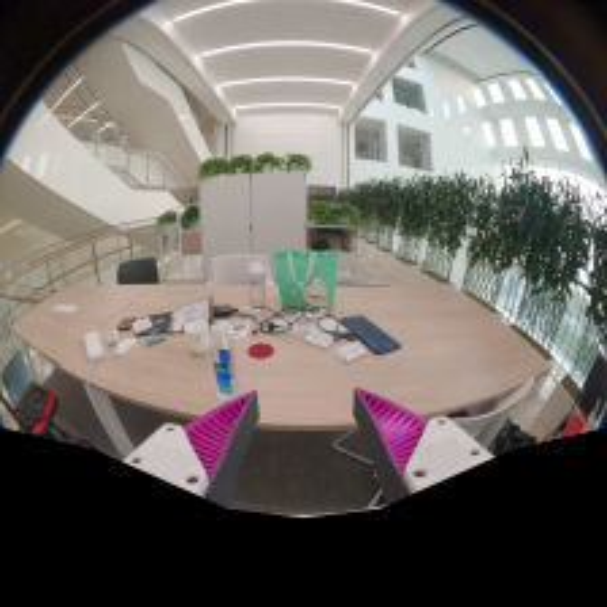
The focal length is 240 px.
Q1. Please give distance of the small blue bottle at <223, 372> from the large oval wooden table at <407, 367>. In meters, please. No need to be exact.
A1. 0.6 meters

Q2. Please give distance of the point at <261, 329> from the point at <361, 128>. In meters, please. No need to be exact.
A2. 7.4 meters

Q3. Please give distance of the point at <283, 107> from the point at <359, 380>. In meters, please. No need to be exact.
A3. 8.5 meters

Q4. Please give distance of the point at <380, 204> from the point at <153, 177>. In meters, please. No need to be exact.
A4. 5.5 meters

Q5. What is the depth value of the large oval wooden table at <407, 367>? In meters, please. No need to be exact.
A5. 0.7 meters

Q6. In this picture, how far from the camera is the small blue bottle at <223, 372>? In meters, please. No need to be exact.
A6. 0.5 meters

